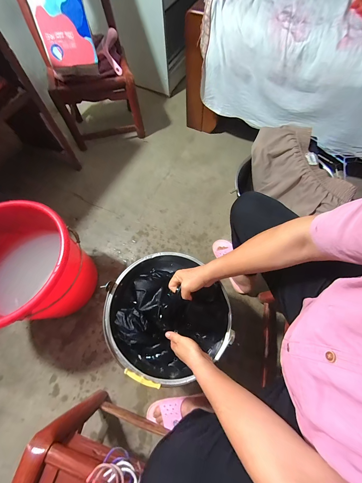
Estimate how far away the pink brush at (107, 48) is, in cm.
84.4
